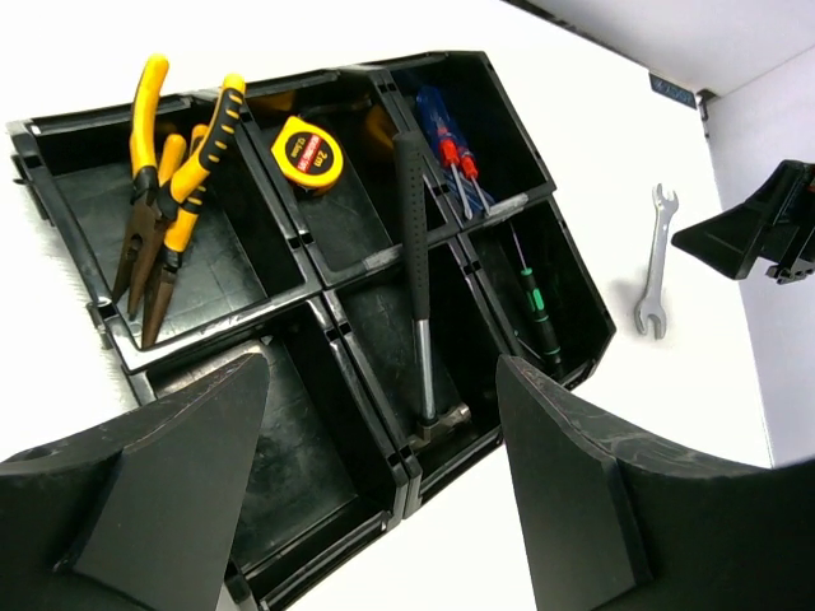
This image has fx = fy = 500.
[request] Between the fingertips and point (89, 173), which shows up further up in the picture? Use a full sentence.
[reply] In the picture, point (89, 173) appears further up.
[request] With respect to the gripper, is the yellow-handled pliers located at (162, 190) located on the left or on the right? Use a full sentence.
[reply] In the photo, the yellow-handled pliers located at (162, 190) is found to the left of the gripper.
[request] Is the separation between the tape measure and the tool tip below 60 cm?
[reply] yes
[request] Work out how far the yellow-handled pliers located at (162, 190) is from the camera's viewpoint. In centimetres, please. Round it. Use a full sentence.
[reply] From the viewpoint of this photo, the yellow-handled pliers located at (162, 190) is 31 cm away.
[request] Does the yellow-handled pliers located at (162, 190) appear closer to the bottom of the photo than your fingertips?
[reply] No.
